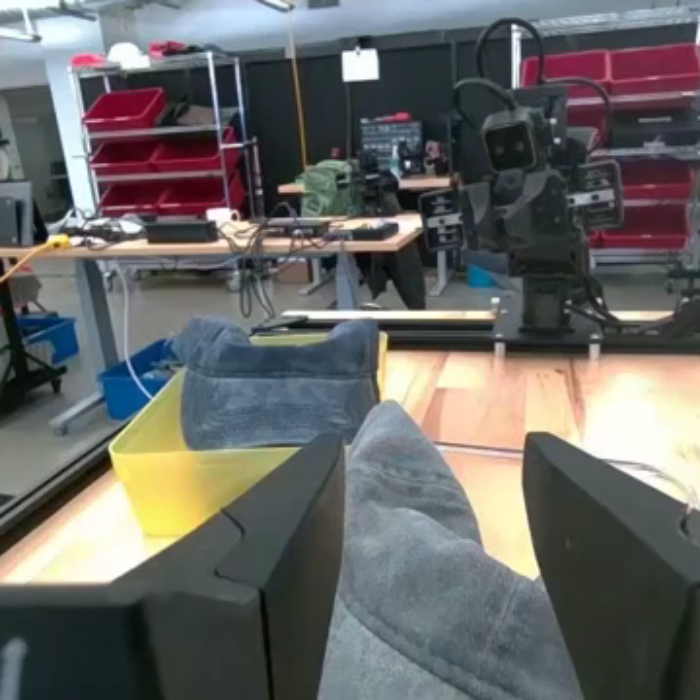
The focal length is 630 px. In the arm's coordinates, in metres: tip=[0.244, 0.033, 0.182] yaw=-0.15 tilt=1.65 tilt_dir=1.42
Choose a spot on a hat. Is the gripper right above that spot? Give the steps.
Hat: pixel (415, 564)
Going straight down, the gripper lands: below the picture
Error right in the picture ≈ -0.001 m
Error up in the picture ≈ 0.076 m
Picture right, in the arm's axes = (cos(yaw), sin(yaw)) = (cos(-0.15), sin(-0.15)) = (0.989, -0.149)
Picture up, in the arm's axes = (-sin(yaw), cos(yaw)) = (0.149, 0.989)
Move = error right × picture right + error up × picture up = -0.001 × (0.989, -0.149) + 0.076 × (0.149, 0.989) = (0.010, 0.075) m
Goal = tip + move = (0.244, 0.033) + (0.010, 0.075) = (0.254, 0.108) m
Distance to move = √(0.010² + 0.075²) = 0.076 m
Lined up (within 0.02 m)? 0.076 ≥ 0.02, so no
